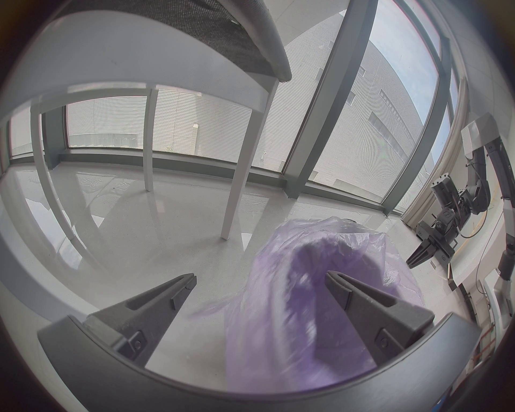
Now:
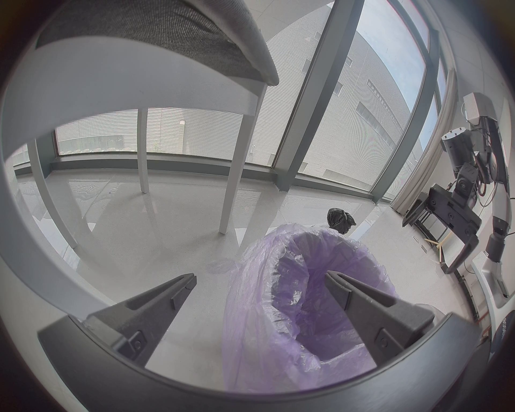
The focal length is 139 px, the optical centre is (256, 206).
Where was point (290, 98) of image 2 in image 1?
[302, 104]
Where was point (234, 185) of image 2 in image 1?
[239, 185]
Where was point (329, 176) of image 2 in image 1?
[340, 186]
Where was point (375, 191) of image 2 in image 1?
[386, 204]
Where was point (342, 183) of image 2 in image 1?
[353, 193]
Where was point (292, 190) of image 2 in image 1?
[301, 197]
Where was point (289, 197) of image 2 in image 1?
[298, 205]
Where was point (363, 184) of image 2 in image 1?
[373, 195]
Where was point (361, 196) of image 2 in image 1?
[372, 207]
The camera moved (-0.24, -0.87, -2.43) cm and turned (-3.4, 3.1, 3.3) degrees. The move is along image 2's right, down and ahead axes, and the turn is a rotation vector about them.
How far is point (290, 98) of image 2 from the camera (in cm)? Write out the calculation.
Match in image 1: (302, 104)
Lens distortion: too large to triangulate
Depth by eye ≈ 58.7 cm
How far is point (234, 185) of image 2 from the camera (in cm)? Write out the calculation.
Match in image 1: (239, 185)
Lens distortion: small
With the camera's turn undone = (239, 185) rotated by (3.4, -3.1, -3.3) degrees = (230, 178)
Disparity in y = 178 - 185 = -7 px, too small to triangulate
Depth by eye ≈ 34.8 cm
